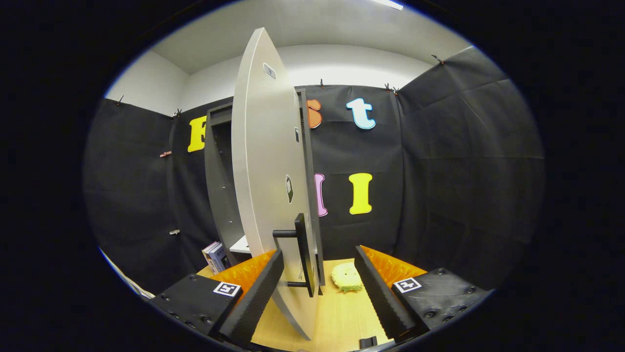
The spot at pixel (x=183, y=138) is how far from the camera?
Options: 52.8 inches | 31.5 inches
31.5 inches
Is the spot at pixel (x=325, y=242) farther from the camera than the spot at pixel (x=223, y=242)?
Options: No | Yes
Yes
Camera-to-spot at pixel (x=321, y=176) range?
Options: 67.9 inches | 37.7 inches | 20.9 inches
37.7 inches
